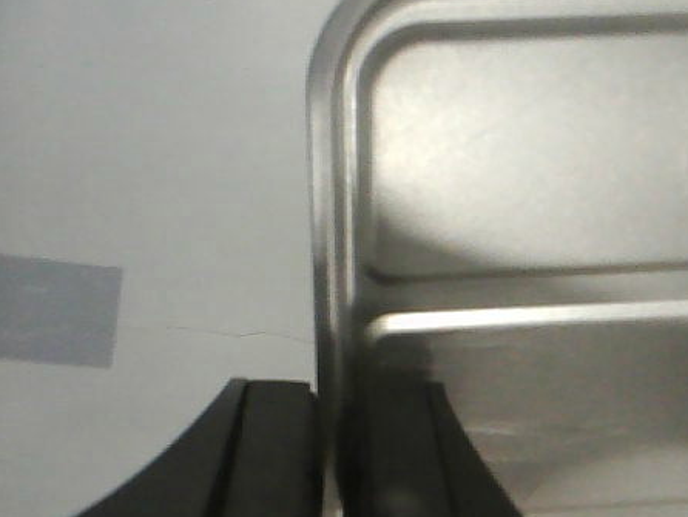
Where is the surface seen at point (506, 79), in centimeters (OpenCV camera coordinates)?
(2.7, -2.9, 12.7)

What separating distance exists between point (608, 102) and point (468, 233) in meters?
0.032

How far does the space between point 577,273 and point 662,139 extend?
27 millimetres

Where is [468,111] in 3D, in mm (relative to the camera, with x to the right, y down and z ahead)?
(20, -24, 126)

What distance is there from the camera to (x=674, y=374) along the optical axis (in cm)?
13.5

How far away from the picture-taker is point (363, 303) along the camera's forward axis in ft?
0.418

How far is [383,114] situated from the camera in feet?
0.409

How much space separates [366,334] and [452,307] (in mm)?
16

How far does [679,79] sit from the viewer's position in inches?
5.15

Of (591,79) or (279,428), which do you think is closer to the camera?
(279,428)

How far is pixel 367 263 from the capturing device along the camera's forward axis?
0.129 meters

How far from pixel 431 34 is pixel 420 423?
0.203ft

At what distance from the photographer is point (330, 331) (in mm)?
121

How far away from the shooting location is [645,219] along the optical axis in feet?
0.439

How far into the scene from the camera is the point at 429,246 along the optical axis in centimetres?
13.0

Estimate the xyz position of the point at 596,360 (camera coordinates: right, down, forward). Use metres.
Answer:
(0.043, 0.018, 0.133)

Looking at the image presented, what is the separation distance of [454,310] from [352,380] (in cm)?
2.3

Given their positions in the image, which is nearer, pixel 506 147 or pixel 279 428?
pixel 279 428

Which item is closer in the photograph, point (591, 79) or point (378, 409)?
point (378, 409)

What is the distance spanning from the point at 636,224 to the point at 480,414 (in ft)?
0.139

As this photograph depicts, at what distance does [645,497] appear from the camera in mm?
143
